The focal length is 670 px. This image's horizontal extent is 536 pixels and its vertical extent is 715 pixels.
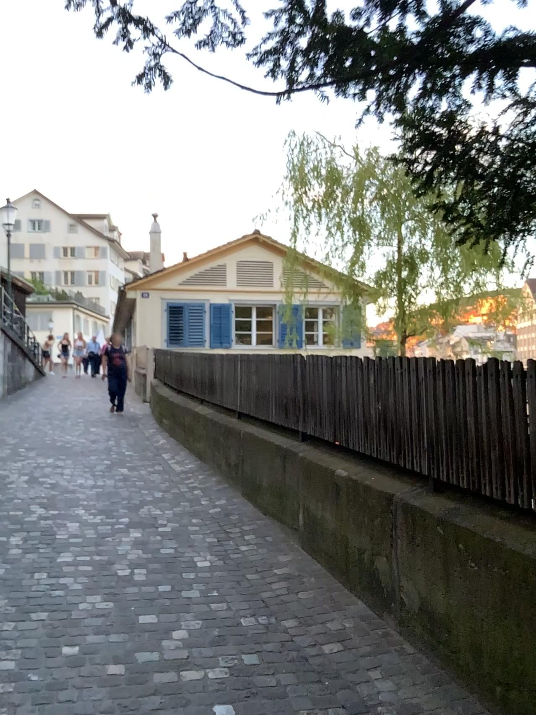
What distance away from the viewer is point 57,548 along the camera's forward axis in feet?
14.4

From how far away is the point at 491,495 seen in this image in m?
2.82

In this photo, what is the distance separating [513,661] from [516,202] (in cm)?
166

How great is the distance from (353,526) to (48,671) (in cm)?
180

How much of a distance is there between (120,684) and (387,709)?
3.57 feet

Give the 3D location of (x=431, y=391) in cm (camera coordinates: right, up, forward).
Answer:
(80, -17, 328)

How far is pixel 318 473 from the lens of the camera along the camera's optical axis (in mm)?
4491

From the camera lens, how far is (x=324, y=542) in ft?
14.1

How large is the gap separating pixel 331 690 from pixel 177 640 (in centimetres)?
80

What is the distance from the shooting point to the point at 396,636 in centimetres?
326

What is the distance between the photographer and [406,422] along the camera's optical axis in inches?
139

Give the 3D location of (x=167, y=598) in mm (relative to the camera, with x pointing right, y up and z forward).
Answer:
(-548, -1320, 3674)

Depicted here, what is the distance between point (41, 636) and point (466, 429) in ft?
7.17

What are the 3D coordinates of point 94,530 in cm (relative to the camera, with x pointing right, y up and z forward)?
(-125, -124, 484)

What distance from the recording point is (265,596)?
3774mm

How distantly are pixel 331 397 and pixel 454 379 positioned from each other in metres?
1.47

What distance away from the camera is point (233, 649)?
3129 mm

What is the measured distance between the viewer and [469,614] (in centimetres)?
277
